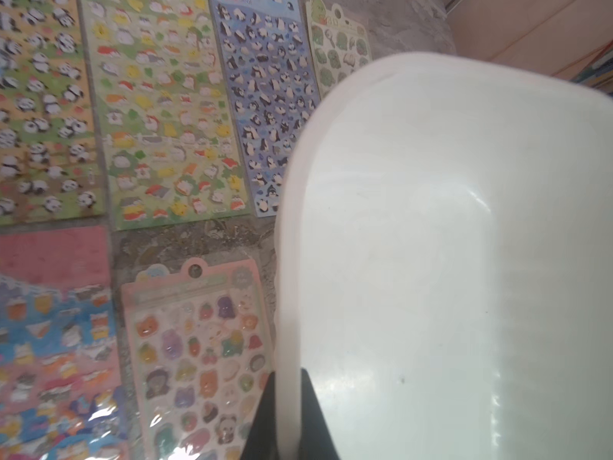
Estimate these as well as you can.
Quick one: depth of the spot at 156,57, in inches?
7.7 in.

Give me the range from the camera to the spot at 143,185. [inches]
6.9 in.

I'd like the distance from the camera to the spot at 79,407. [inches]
5.4 in.

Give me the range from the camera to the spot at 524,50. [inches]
16.2 in.

